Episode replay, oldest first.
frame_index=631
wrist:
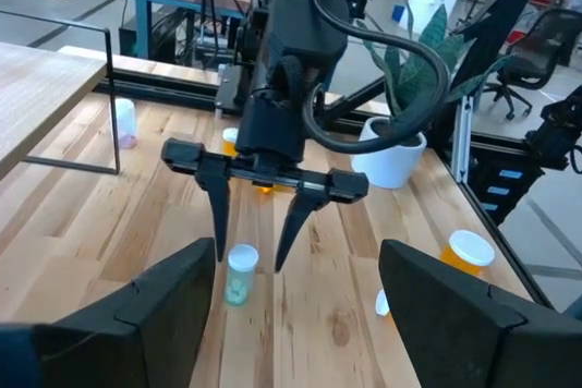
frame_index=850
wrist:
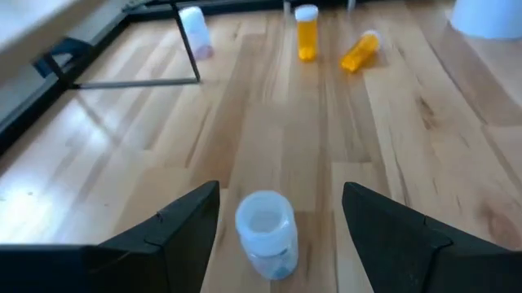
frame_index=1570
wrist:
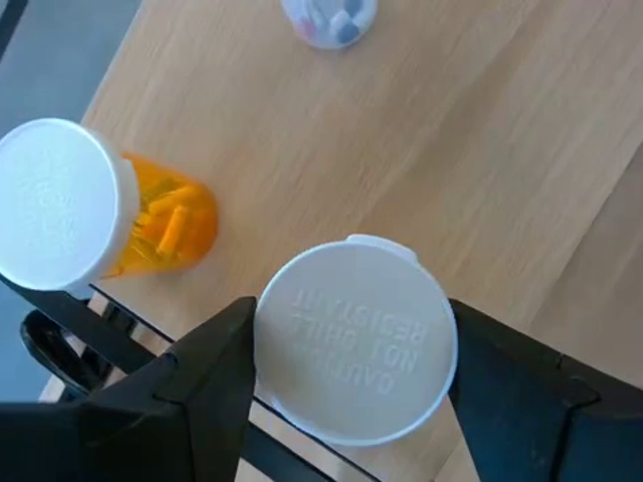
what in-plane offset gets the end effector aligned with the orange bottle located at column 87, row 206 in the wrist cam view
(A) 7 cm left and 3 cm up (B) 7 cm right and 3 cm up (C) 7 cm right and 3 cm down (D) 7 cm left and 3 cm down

A

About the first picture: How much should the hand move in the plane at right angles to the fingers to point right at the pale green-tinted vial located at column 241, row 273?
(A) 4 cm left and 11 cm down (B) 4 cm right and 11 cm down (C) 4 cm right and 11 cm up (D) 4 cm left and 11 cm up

A

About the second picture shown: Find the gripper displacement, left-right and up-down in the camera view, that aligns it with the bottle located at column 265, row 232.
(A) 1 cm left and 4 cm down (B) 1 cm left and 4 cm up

A

